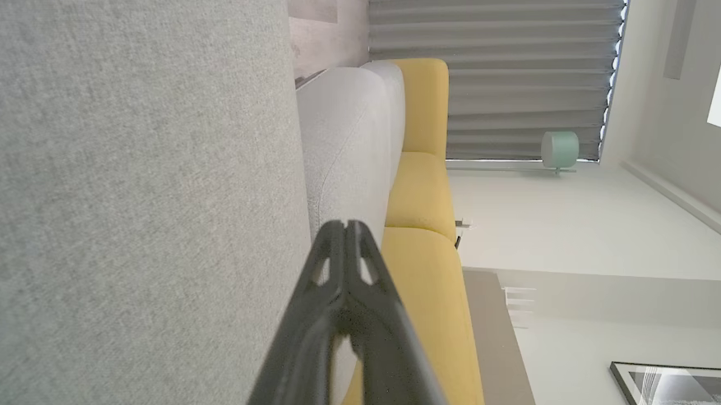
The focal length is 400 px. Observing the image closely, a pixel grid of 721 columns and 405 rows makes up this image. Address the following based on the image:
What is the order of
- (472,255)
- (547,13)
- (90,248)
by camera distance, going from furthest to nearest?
1. (547,13)
2. (472,255)
3. (90,248)

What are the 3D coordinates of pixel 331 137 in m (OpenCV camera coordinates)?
(-0.057, -0.128, 0.791)

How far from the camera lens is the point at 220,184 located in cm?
20.5

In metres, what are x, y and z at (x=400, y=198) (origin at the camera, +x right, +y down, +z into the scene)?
(0.202, -0.021, 2.057)

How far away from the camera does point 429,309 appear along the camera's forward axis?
1269 mm

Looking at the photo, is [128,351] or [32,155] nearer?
[32,155]

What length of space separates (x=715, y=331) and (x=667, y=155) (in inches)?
62.56

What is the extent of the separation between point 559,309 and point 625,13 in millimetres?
2578

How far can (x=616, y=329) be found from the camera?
6.613 ft

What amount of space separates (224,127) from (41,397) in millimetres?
138

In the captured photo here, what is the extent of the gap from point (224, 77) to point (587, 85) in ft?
12.83

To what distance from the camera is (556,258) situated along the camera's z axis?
2.15 metres

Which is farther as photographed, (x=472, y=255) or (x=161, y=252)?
(x=472, y=255)

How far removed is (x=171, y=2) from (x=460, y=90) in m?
3.67

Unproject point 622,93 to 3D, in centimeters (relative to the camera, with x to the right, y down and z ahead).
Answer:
(218.6, -91.4, 340.5)

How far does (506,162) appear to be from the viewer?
147.03 inches

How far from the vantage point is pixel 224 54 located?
0.686ft

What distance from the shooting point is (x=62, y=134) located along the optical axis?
11.3cm

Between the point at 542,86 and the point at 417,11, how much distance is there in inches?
48.97

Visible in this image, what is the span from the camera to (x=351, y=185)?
0.77 m

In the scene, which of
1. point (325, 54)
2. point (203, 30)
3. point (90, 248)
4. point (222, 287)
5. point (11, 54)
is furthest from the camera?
point (325, 54)

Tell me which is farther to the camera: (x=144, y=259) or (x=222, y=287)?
(x=222, y=287)

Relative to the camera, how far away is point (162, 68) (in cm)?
15.7
